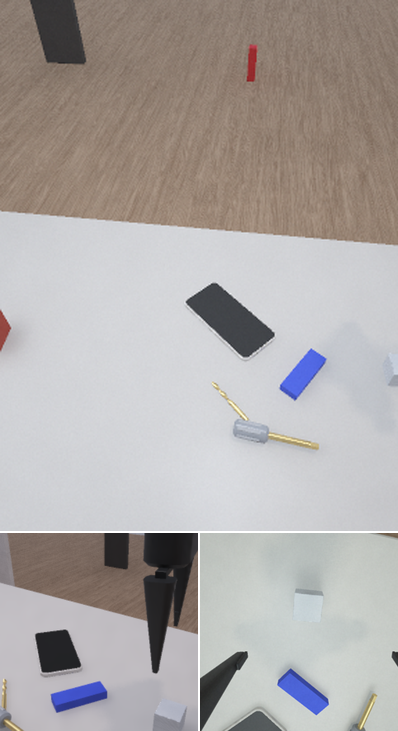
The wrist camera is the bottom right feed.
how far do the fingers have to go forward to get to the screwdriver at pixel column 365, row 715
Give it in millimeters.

109 millimeters in the pointing direction.

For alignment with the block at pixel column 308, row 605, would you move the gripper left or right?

It's left for the block at pixel column 308, row 605.

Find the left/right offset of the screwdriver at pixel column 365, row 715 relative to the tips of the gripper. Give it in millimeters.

67 millimeters to the right or so.

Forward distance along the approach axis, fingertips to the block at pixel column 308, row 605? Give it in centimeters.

Around 9.3 centimeters to go.

